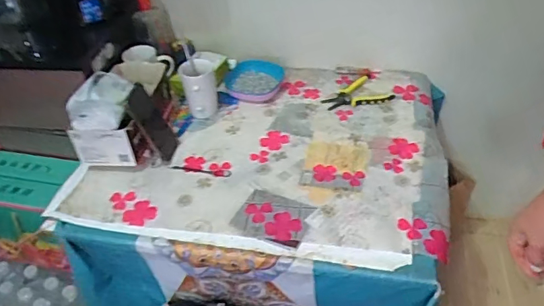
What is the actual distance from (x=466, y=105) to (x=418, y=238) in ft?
1.827

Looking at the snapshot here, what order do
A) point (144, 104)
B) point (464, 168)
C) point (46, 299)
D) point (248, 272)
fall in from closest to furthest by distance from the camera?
point (248, 272), point (144, 104), point (46, 299), point (464, 168)

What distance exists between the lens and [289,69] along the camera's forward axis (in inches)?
46.05

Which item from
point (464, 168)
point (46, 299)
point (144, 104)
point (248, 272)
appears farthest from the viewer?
point (464, 168)

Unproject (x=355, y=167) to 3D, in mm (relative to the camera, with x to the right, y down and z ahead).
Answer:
(164, 28, 930)

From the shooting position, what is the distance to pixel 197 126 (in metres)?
1.062

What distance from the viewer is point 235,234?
0.830m

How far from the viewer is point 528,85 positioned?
46.56 inches

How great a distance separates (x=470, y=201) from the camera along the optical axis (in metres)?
1.329

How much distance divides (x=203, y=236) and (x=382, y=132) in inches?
17.27

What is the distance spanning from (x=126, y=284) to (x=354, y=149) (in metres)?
0.535

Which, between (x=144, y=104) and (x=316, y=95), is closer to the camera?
(x=144, y=104)

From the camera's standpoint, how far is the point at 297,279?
815mm

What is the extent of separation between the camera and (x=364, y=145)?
3.214 ft

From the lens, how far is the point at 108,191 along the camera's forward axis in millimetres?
952

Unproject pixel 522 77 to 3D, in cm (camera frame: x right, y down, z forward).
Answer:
(62.0, -18.7, 116.9)

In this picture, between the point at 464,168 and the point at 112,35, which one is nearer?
the point at 112,35

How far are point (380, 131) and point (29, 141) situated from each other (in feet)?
2.609

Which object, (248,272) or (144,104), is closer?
(248,272)

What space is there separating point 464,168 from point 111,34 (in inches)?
38.19

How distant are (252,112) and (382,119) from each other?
0.293m

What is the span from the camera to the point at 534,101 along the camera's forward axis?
1207 mm

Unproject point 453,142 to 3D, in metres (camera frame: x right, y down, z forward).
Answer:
(0.490, -0.028, 1.277)
